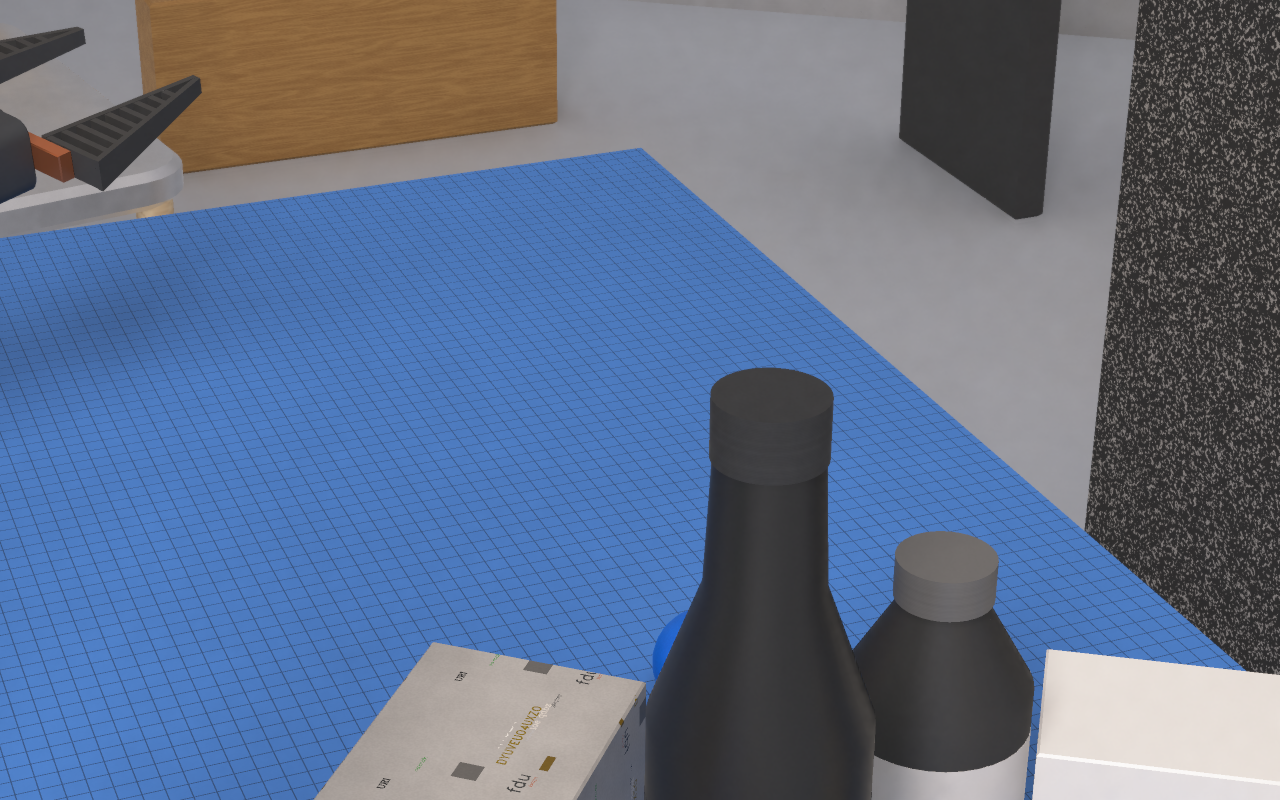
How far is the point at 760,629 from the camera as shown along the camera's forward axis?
23.71 inches

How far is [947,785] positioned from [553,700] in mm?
130

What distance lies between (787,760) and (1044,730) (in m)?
0.17

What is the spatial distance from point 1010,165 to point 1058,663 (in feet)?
7.13

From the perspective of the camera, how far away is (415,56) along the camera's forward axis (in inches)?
121.42

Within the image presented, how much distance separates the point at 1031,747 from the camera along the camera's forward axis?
2.825ft

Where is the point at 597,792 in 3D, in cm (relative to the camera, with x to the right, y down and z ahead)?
(-1.3, 11.9, 73.8)

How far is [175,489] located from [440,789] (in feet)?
1.12

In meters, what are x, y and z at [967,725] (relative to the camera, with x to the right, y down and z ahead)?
(0.094, 0.094, 0.702)

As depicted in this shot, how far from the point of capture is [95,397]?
3.610 ft

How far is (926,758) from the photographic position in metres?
0.71

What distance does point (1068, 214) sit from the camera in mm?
2938

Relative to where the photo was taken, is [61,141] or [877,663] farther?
[61,141]

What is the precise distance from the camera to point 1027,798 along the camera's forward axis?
32.83 inches

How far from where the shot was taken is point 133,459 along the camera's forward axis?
1.05 metres

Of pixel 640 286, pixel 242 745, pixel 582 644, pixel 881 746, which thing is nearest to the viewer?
pixel 881 746

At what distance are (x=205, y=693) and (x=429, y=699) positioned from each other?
156mm

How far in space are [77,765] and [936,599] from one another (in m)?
0.33

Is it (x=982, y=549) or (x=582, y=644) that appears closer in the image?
(x=982, y=549)

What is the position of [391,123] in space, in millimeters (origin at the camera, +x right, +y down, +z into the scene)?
(-317, -353, 3110)

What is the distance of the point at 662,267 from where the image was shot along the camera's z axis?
1236 millimetres

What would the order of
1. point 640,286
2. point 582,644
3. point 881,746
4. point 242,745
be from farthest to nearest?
1. point 640,286
2. point 582,644
3. point 242,745
4. point 881,746

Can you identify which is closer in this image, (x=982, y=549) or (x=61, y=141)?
(x=982, y=549)
